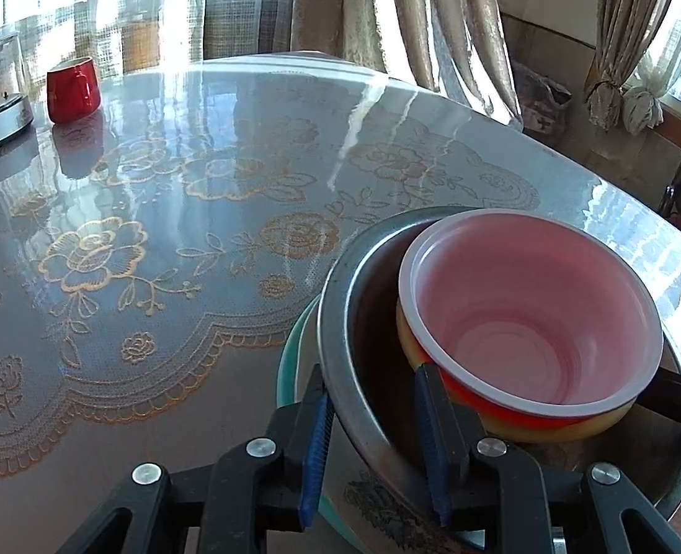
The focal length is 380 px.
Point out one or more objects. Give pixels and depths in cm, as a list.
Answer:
- bowls (528, 318): 17.6 cm
- metal bowl (351, 337): 12.8 cm
- tabletop (128, 213): 28.3 cm

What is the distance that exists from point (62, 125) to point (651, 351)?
683mm

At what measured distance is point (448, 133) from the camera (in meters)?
0.498

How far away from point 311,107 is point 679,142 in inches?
83.29

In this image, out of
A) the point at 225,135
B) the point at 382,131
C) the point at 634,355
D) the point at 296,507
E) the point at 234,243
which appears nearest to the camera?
the point at 296,507

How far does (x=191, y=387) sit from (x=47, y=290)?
143mm

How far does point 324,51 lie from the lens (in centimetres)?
102.8

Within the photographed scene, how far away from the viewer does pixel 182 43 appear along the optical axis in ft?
2.882

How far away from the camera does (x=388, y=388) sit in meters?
0.130

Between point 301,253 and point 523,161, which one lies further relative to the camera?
point 523,161

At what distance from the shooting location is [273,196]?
1.046 ft

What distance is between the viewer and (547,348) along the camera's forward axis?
0.167m

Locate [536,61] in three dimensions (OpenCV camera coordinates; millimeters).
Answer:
(1206, -1367, 1888)

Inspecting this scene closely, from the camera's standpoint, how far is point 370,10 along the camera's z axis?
2.880 ft

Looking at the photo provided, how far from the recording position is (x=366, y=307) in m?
0.147

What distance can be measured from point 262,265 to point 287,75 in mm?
546

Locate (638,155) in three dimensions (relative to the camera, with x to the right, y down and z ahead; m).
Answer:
(1.654, -0.685, 1.572)

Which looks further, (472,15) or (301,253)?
(472,15)
